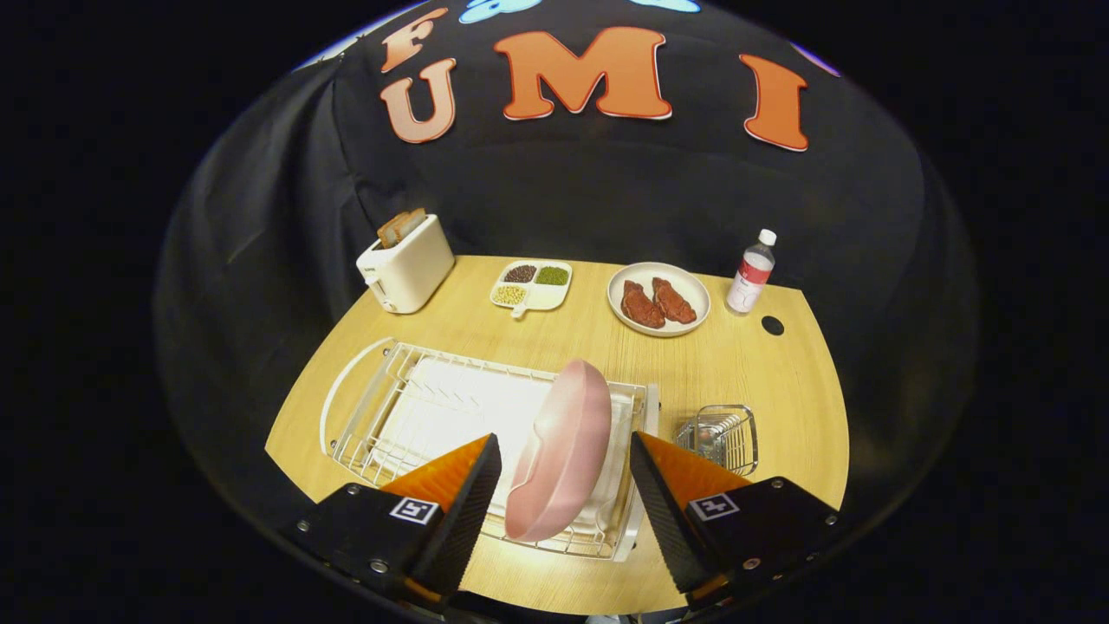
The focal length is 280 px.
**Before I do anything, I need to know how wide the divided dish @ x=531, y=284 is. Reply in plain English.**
It measures about 15.0cm.

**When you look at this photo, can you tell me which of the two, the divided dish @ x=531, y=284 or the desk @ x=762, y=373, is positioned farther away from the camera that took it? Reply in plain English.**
The divided dish is further.

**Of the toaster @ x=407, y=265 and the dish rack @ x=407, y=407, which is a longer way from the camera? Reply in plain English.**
Farther: the toaster

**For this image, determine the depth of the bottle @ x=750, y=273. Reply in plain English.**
38.8cm, roughly.

